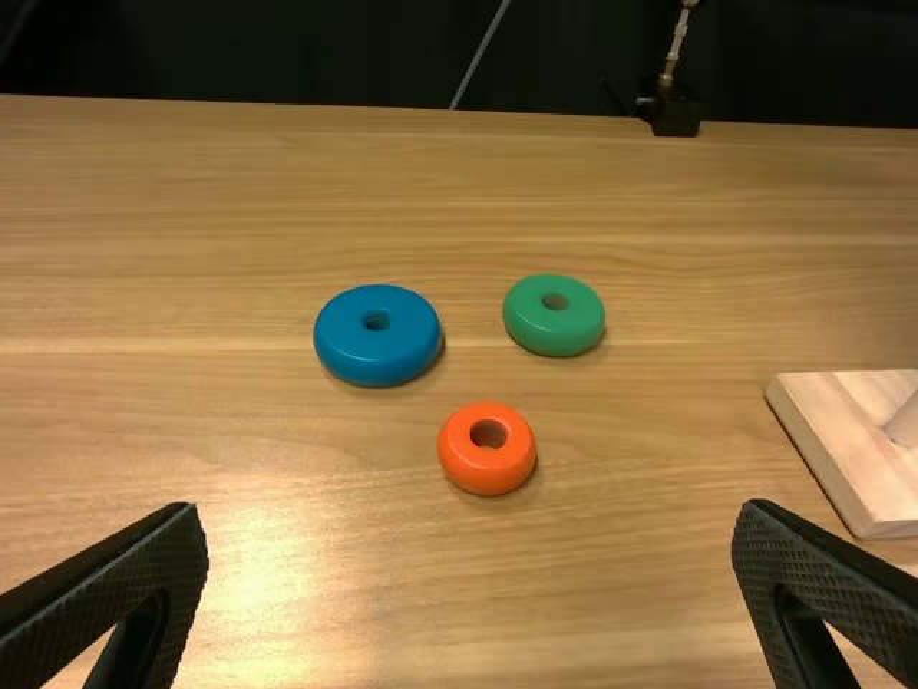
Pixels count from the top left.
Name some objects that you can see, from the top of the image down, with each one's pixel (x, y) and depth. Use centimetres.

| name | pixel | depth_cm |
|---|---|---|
| green ring | [557, 316] | 30.8 |
| blue ring | [372, 335] | 28.6 |
| wooden base with peg | [857, 432] | 25.9 |
| orange ring | [485, 448] | 23.8 |

